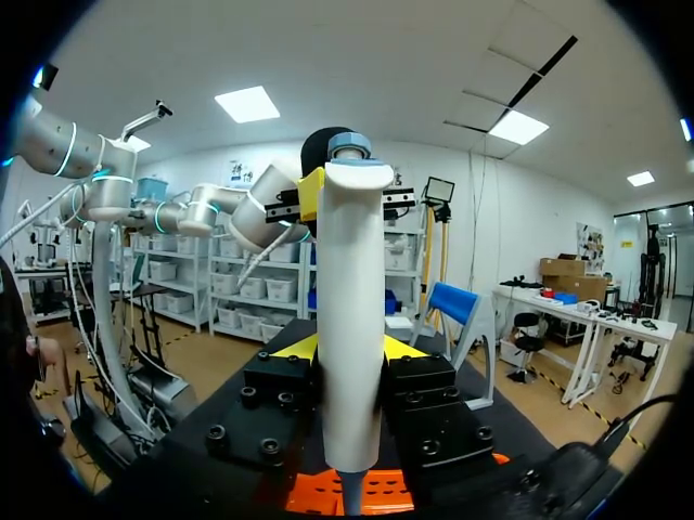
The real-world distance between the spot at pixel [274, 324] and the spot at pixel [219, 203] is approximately one hundred eighty-three centimetres.
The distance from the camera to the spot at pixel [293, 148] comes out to two hundred eighty centimetres.
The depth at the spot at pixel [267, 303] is two hundred twenty-four centimetres.
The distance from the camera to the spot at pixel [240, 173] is two hundred eighty-three centimetres.
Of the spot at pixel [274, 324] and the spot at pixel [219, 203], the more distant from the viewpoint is the spot at pixel [274, 324].
